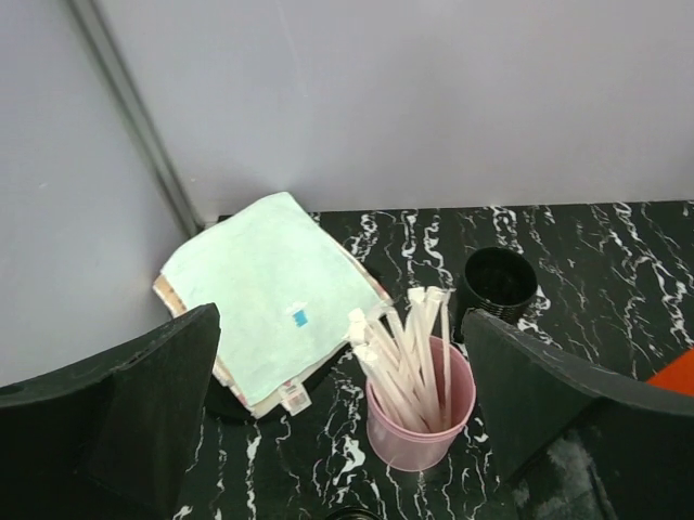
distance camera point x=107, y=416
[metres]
0.078 m, roughly.
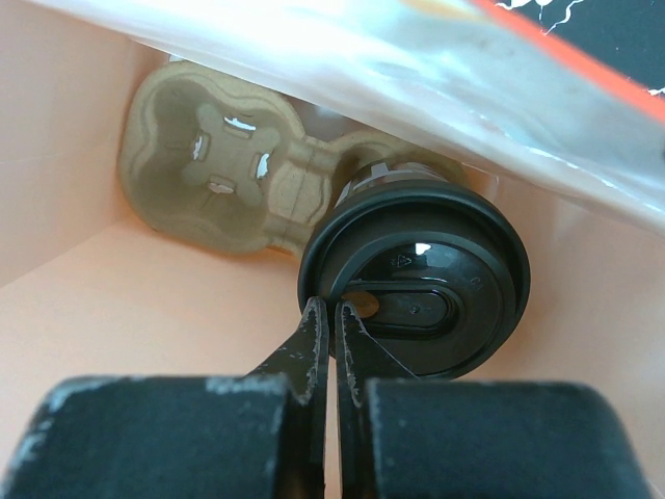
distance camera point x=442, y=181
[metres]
0.145 m, roughly.
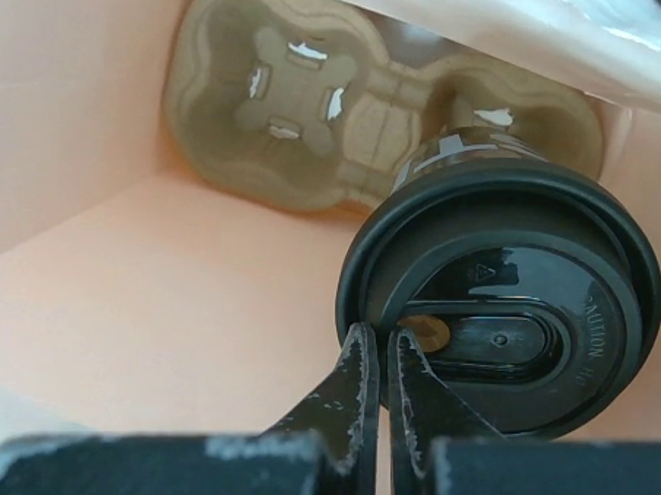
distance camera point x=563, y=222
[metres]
0.134 m, roughly.
